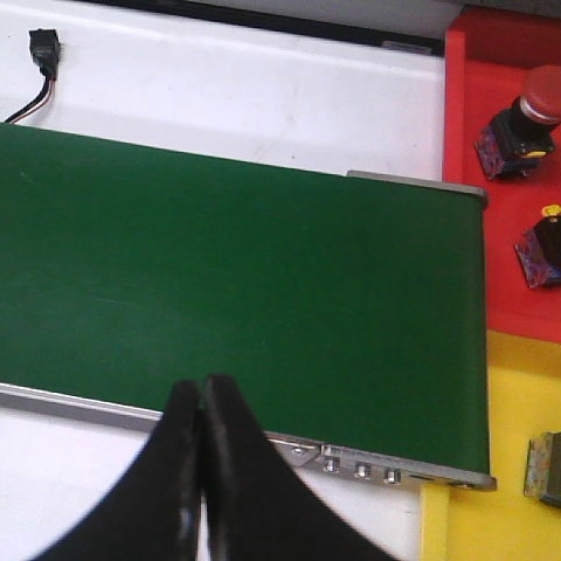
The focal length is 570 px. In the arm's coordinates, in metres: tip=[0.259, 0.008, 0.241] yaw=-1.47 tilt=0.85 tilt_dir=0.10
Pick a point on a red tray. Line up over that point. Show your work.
Red tray: at (493, 46)
Where the gripper would land: (216, 508)
Gap right in the picture ≈ 0.215 m
Gap up in the picture ≈ 0.321 m
Picture right, in the arm's axes = (cos(yaw), sin(yaw)) = (cos(-1.47), sin(-1.47)) = (0.101, -0.995)
Picture up, in the arm's axes = (-sin(yaw), cos(yaw)) = (0.995, 0.101)
Move = gap right · picture right + gap up · picture up = 0.215 · (0.101, -0.995) + 0.321 · (0.995, 0.101) = (0.341, -0.182) m
Goal = tip + move = (0.259, 0.008) + (0.341, -0.182) = (0.600, -0.174) m
Distance to move = √(0.341² + (-0.182)²) = 0.387 m
Lined up to begin with (within 0.02 m)? 0.387 ≥ 0.02, so no
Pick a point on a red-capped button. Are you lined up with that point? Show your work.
Red-capped button: at (551, 87)
Where the gripper would land: (216, 508)
Gap right in the picture ≈ 0.202 m
Gap up in the picture ≈ 0.226 m
Picture right, in the arm's axes = (cos(yaw), sin(yaw)) = (cos(-1.47), sin(-1.47)) = (0.101, -0.995)
Picture up, in the arm's axes = (-sin(yaw), cos(yaw)) = (0.995, 0.101)
Move = gap right · picture right + gap up · picture up = 0.202 · (0.101, -0.995) + 0.226 · (0.995, 0.101) = (0.245, -0.178) m
Goal = tip + move = (0.259, 0.008) + (0.245, -0.178) = (0.504, -0.170) m
Distance to move = √(0.245² + (-0.178)²) = 0.303 m
Lined up (within 0.02 m)? 0.303 ≥ 0.02, so no
